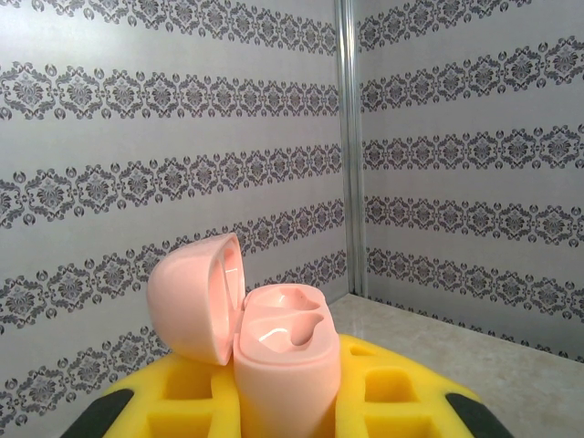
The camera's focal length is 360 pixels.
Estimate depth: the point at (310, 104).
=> Roughly 79.9 cm.
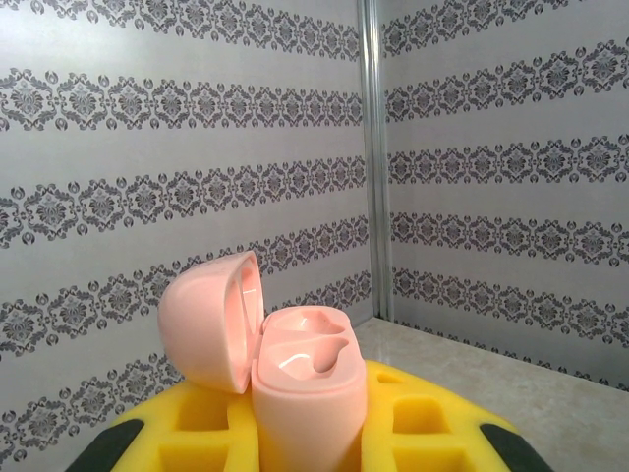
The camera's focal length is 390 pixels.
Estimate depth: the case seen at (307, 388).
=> Roughly 6.2 cm.
